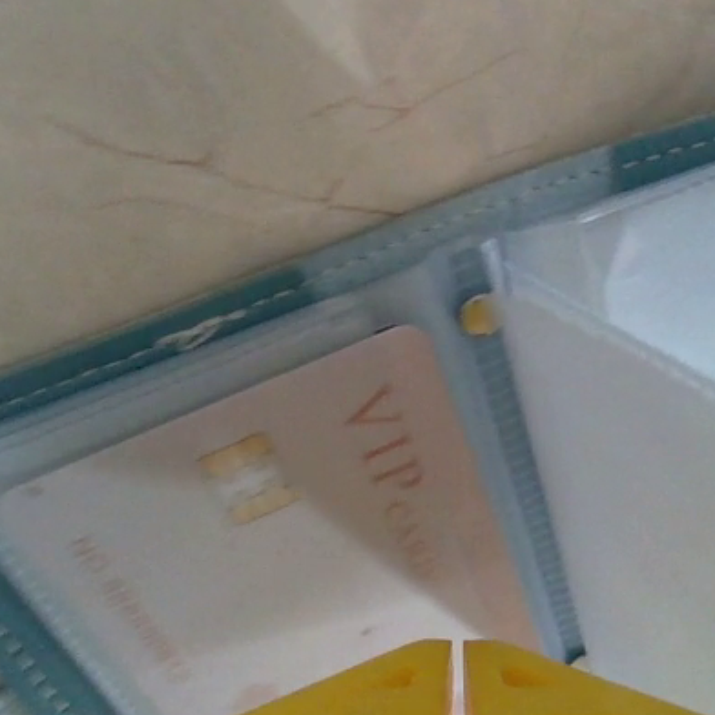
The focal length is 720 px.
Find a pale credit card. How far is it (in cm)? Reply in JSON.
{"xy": [294, 529], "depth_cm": 9.3}
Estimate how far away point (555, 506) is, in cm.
10.3
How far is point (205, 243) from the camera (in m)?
0.086
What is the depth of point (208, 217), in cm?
8.5
